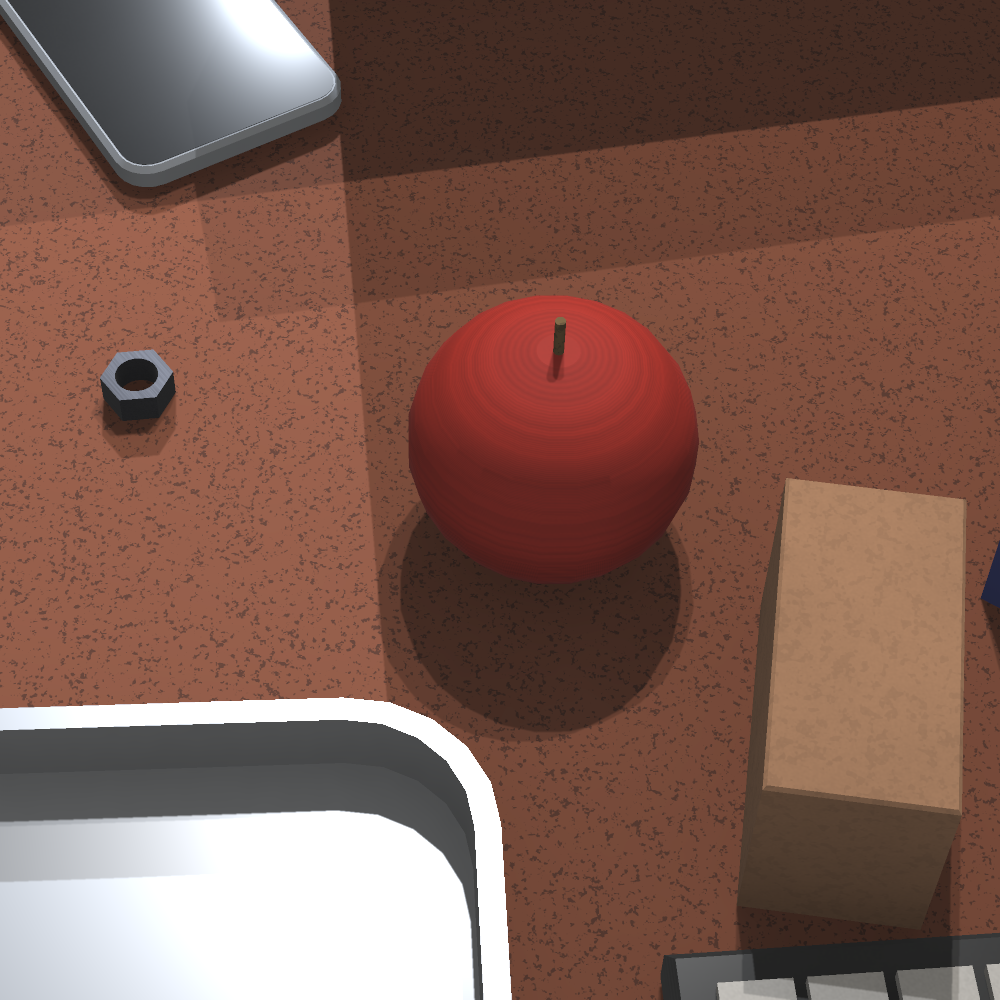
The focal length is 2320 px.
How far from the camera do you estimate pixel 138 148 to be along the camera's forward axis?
640 millimetres

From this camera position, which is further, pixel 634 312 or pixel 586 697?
pixel 634 312

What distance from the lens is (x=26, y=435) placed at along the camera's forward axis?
0.588m

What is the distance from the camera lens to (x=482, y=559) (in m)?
0.541

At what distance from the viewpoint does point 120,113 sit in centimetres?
64.8

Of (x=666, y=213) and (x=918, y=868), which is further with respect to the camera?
(x=666, y=213)

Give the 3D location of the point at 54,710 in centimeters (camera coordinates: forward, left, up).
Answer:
(51.3, 9.8, -4.7)

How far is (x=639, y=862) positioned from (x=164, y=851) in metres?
0.105

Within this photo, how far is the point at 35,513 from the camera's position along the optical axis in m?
0.573

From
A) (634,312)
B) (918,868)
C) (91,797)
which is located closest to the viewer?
(918,868)

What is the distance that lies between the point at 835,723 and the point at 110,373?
0.215 m

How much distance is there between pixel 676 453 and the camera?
53.1 centimetres

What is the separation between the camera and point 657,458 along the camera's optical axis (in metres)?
0.526

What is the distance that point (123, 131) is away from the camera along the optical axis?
0.644m

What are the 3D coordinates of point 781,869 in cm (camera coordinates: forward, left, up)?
(49.6, -6.0, -7.9)

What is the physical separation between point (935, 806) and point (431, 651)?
0.443 ft
